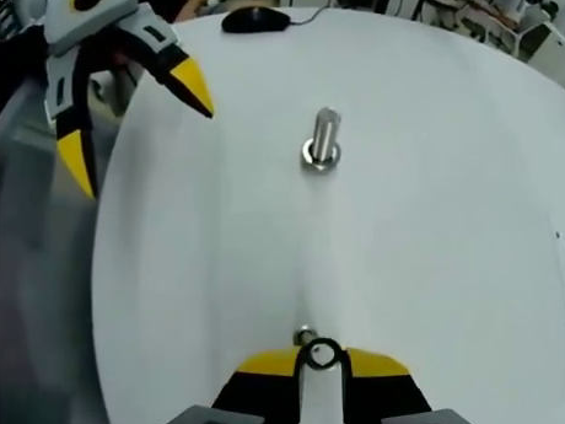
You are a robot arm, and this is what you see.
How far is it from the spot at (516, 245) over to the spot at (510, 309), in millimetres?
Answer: 77 mm
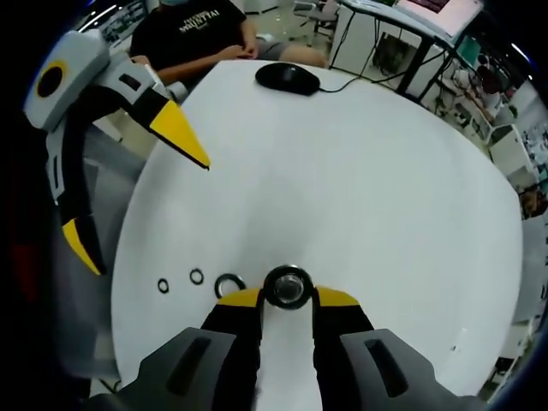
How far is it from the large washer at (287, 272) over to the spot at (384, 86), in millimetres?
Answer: 2175 mm
